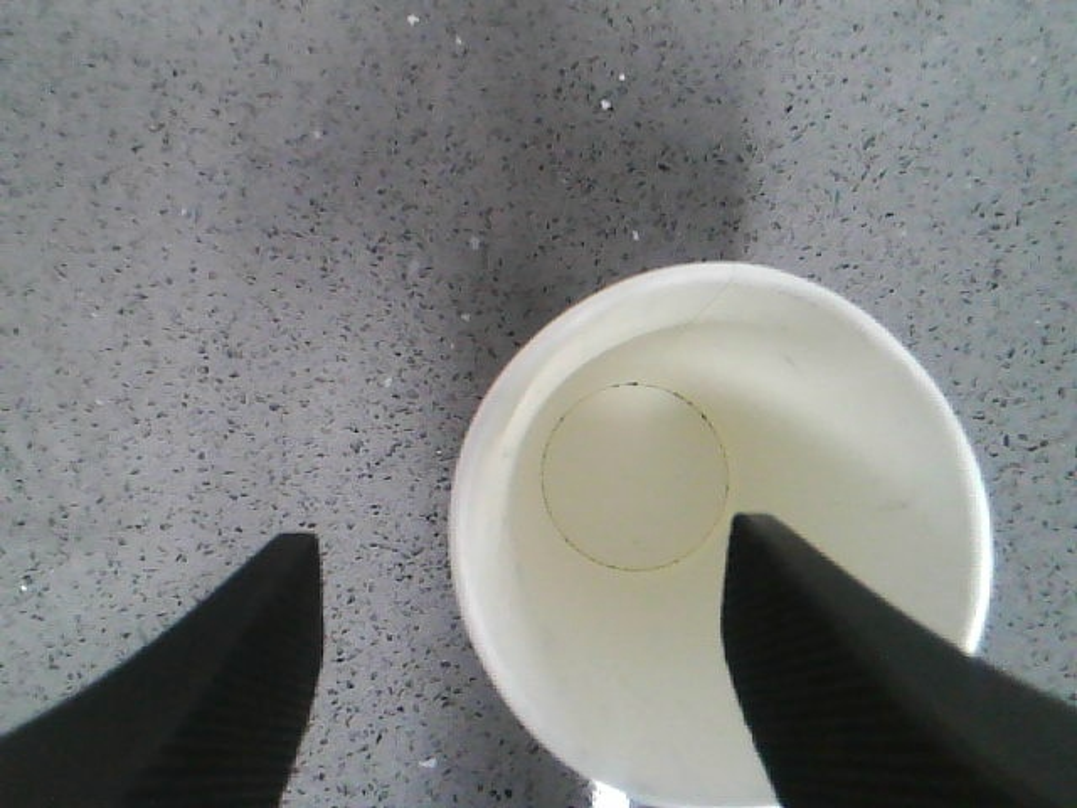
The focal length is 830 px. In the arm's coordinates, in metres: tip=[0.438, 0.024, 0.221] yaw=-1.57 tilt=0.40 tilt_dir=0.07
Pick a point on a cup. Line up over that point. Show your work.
Cup: pixel (700, 394)
Where the gripper would land: (527, 502)
Error right in the image: about 0.048 m
Error up in the image: about 0.025 m
Image right, in the arm's axes = (cos(yaw), sin(yaw)) = (cos(-1.57), sin(-1.57)) = (0.001, -1.000)
Image up, in the arm's axes = (-sin(yaw), cos(yaw)) = (1.000, 0.001)
Move = error right * image right + error up * image up = 0.048 * (0.001, -1.000) + 0.025 * (1.000, 0.001) = (0.025, -0.048) m
Target = tip + move = (0.438, 0.024) + (0.025, -0.048) = (0.463, -0.024) m
Length of the move = sqrt(0.025^2 + (-0.048)^2) = 0.054 m
Lined up to begin with (within 0.02 m)? 0.054 >= 0.02, so no
